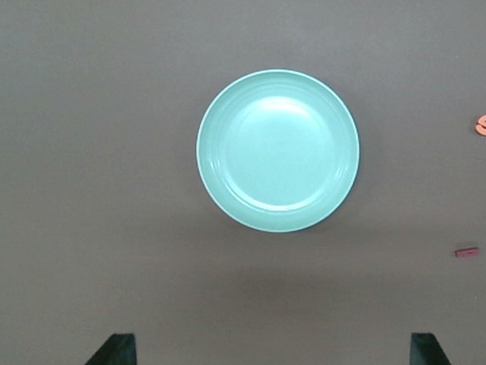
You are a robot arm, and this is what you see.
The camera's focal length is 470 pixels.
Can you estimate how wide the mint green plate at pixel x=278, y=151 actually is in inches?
about 7.7 in
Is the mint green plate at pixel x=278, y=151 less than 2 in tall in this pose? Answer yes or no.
yes
